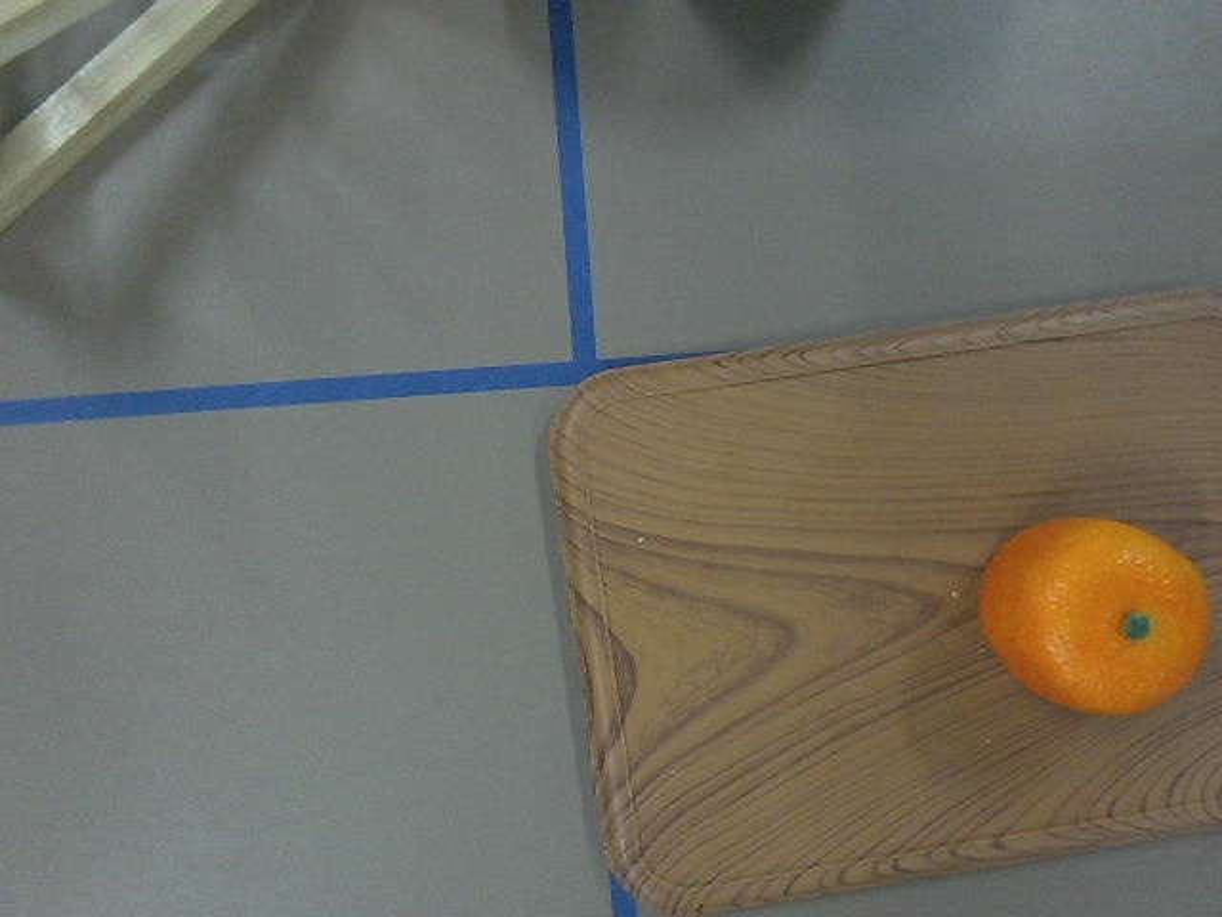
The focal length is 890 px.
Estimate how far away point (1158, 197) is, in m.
0.38
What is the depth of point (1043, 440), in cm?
36.2
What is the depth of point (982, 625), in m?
0.34
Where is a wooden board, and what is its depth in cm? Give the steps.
Position in the image: (787, 514)
Endpoints: (878, 335), (953, 870)
Span in pixels = √((953 − 878)² + (870 − 335)²) = 540 px
Physical span ≈ 21.4 cm
Depth = focal length × physical span / span in pixels = 890 × 21.4 / 540 = 35.3 cm
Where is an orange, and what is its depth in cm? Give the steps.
Position in the image: (1093, 606)
Endpoints: (1093, 518), (1093, 711)
Span in pixels = 711 − 518 = 193 px
Physical span ≈ 6.9 cm
Depth = focal length × physical span / span in pixels = 890 × 6.9 / 193 = 31.8 cm
